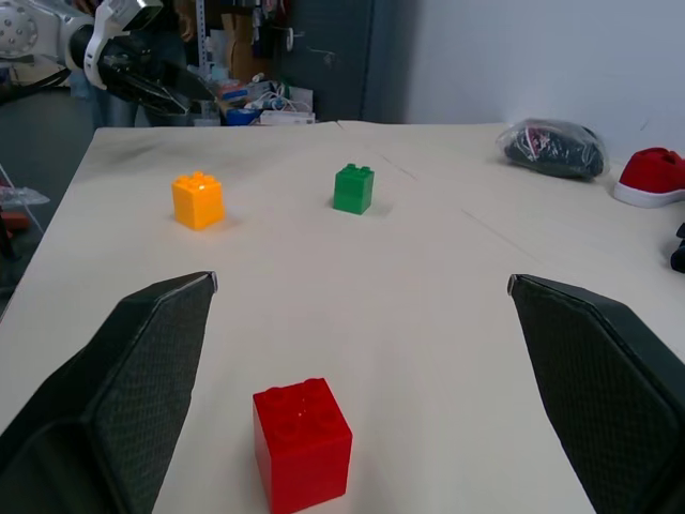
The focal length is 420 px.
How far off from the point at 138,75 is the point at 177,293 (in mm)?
433

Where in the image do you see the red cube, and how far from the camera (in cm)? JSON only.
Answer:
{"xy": [303, 443], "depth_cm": 15.0}

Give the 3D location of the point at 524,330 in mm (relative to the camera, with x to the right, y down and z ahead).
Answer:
(43, 17, 96)

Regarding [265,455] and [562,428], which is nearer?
[562,428]

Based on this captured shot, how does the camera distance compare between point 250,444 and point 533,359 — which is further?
point 250,444

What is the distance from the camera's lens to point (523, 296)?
96mm

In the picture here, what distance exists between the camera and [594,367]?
69mm

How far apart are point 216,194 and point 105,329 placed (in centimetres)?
31.1

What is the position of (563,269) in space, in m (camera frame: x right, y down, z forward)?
(0.194, 0.012, 0.360)

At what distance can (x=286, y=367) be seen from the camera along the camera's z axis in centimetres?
23.1

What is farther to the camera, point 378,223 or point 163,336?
point 378,223

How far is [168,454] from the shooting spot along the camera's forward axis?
0.239ft

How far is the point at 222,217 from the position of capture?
1.251 feet

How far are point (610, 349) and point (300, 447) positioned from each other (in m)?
0.113

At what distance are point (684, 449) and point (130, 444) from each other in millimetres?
75

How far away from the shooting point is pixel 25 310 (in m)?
0.262

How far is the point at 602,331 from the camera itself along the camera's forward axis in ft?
0.224

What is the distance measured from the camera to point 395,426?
20.2 cm
